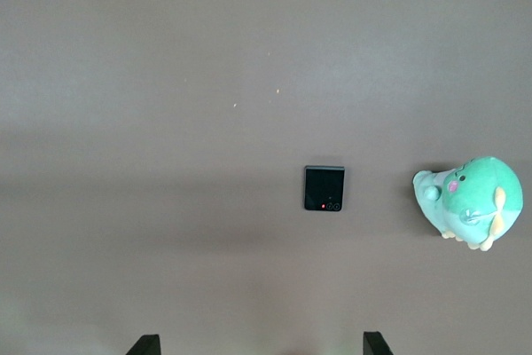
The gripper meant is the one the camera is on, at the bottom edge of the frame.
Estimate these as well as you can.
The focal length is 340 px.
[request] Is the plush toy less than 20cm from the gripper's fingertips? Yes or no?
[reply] No
